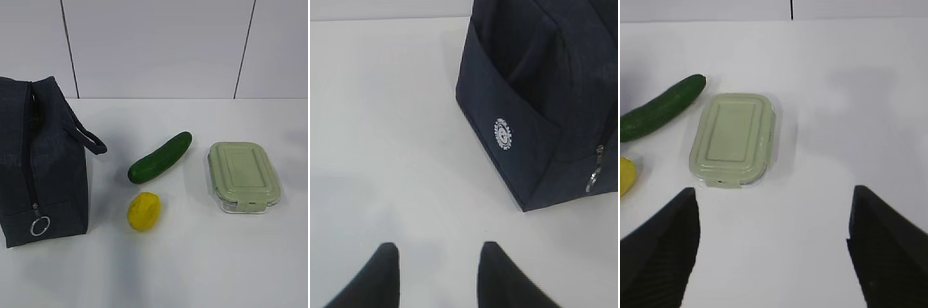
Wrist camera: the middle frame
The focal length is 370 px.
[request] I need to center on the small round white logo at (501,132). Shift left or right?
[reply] Right
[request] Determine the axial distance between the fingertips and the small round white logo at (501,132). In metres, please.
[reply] 0.29m
